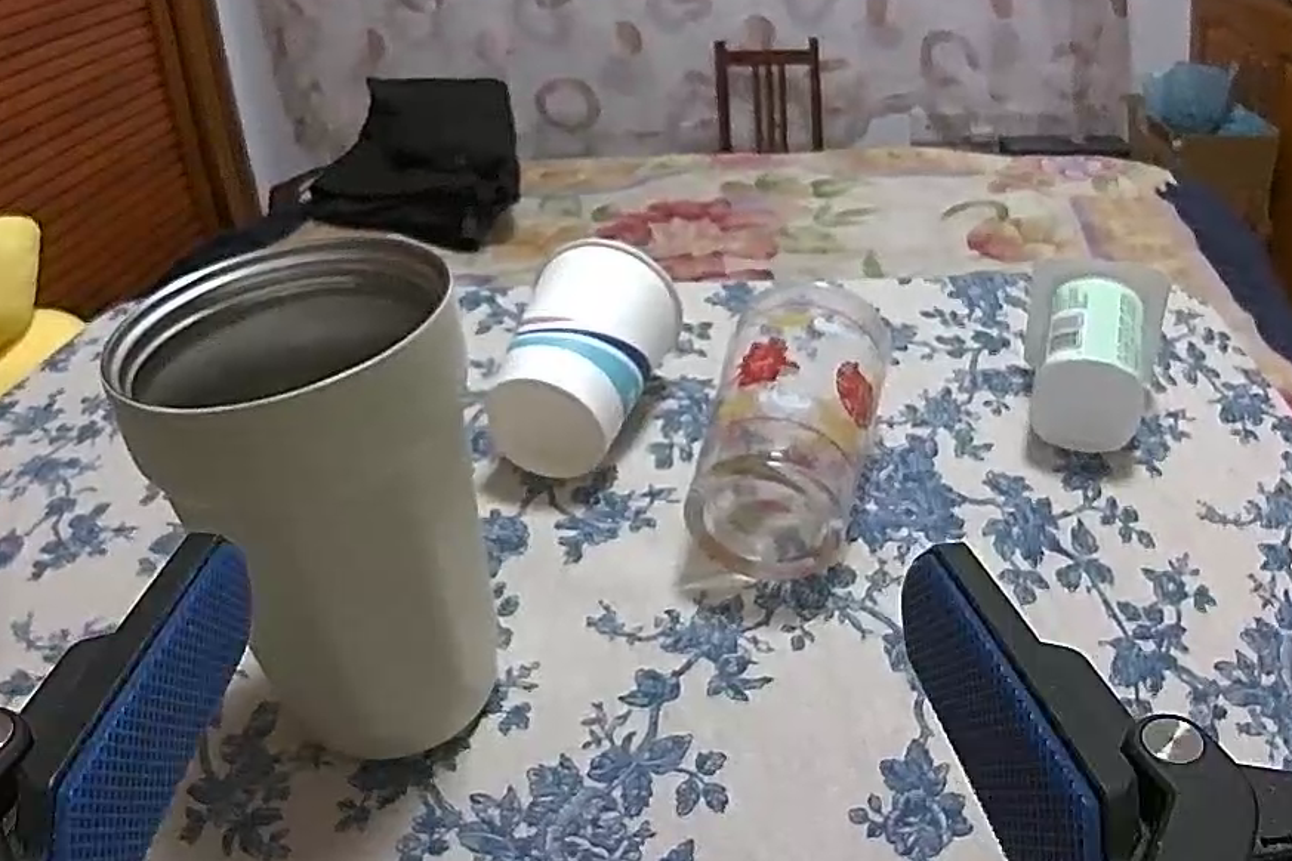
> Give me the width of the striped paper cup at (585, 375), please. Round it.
6 centimetres, roughly.
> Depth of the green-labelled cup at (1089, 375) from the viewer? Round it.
Approximately 30 centimetres.
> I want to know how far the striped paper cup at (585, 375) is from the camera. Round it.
34 centimetres or so.
